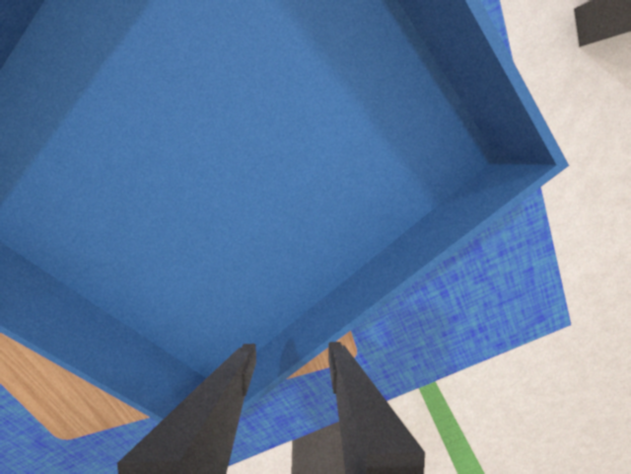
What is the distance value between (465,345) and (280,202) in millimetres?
179

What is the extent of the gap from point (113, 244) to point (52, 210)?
0.036m

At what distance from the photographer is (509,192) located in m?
0.130

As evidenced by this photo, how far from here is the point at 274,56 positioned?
135 mm

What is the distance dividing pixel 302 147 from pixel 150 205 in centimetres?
9.4

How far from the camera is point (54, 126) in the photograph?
0.465 ft

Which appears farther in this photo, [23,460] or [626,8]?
[626,8]

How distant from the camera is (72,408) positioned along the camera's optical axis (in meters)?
0.216

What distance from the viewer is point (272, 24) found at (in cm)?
13.0

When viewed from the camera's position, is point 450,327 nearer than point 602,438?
Yes

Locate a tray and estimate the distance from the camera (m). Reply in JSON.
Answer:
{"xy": [243, 176], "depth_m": 0.155}

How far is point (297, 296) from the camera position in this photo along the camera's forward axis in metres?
0.185

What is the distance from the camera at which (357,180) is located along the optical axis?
0.521 feet

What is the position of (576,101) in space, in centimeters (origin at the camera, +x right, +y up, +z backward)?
(97.6, 50.7, -102.1)

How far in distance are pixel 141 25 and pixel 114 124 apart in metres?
0.049

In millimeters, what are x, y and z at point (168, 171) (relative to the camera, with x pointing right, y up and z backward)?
(-82, 37, -152)

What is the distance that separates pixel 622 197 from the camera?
116.8 centimetres
